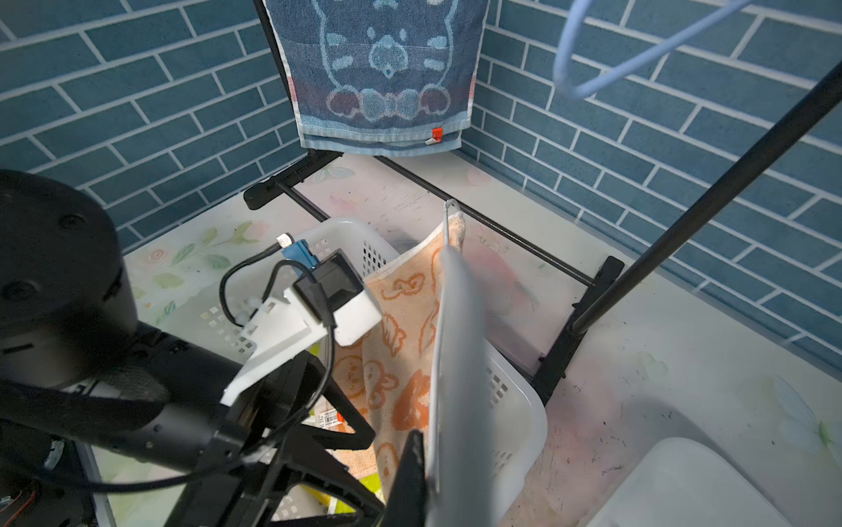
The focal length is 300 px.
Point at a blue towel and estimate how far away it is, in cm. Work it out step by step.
Position in the image: (381, 61)
Endpoints: (287, 78), (475, 78)
Size in the image = 475 − 287 = 188 px
Physical size ≈ 23.1 cm
Depth = focal length × physical size ÷ size in the image = 300 × 23.1 ÷ 188 = 36.9 cm
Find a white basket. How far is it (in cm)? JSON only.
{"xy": [197, 319], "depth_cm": 34.0}
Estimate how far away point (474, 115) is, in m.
0.609
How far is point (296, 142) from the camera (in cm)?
67.8
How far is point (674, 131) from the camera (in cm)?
40.0
